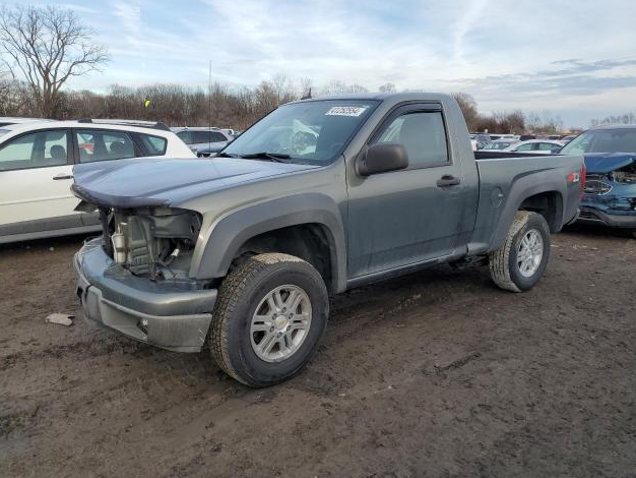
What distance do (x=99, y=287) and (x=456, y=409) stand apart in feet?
7.42

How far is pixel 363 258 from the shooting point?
12.6ft

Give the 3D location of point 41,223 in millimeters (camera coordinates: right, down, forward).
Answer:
(-3412, -194, 6608)

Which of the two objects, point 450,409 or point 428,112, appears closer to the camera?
point 450,409

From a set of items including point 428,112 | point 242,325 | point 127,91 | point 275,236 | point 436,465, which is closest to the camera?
point 436,465

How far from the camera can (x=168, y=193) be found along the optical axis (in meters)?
3.01

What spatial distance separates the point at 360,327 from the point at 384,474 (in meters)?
1.89

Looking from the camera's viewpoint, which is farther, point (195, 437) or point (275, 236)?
point (275, 236)

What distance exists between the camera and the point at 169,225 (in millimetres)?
3080

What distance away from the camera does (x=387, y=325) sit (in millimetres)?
4483

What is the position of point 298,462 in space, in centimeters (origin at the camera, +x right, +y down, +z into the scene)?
(-10, 111, 266)

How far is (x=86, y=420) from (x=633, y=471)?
288 cm

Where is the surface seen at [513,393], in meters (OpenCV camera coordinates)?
(1.23, 0.97, 3.36)

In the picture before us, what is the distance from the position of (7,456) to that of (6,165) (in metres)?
4.80

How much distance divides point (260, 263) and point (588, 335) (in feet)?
9.33

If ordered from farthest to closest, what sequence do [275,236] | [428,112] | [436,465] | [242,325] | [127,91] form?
[127,91] → [428,112] → [275,236] → [242,325] → [436,465]

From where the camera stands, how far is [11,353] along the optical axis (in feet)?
12.8

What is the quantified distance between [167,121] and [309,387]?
16.1 meters

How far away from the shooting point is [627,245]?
7909 millimetres

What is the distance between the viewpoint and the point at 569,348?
4063 mm

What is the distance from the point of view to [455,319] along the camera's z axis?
465cm

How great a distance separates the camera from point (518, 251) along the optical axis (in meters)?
5.21
